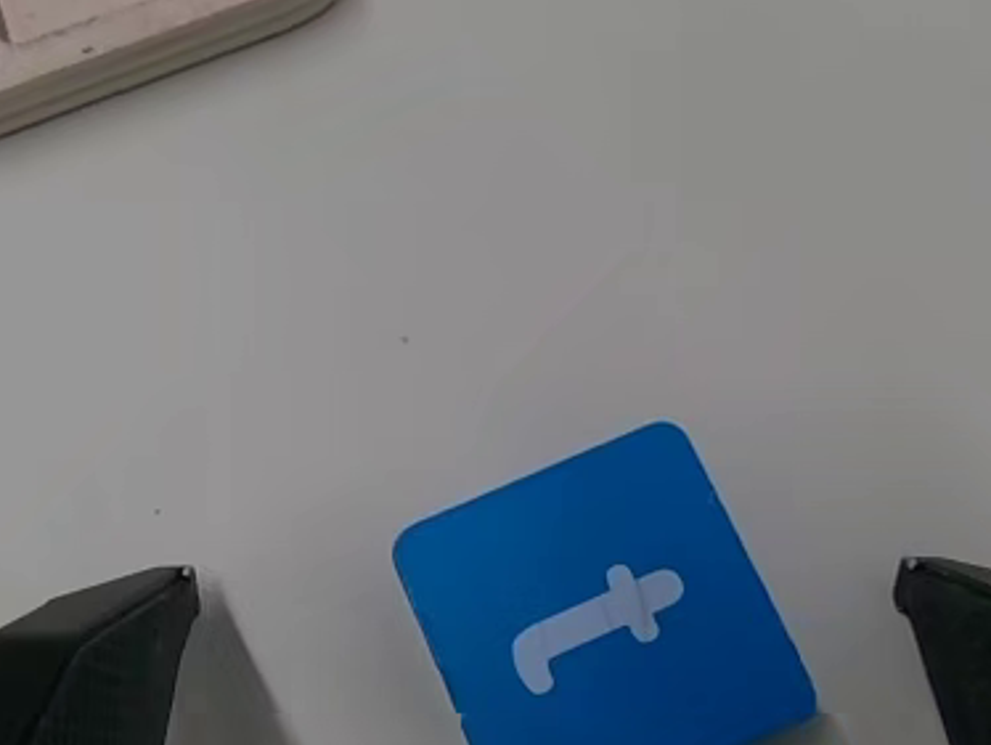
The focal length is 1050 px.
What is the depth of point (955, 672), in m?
0.090
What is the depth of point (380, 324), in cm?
12.3
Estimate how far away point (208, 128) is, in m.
0.131
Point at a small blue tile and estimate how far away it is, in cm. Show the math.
Pixel: (610, 645)
Edges: (452, 692), (749, 560)
Size in pixels = √((749 - 452)² + (692 - 560)²) = 325 px
Physical size ≈ 3.1 cm
Distance from the camera = focal length × physical size / size in pixels = 1050 × 3.1 / 325 = 10.0 cm
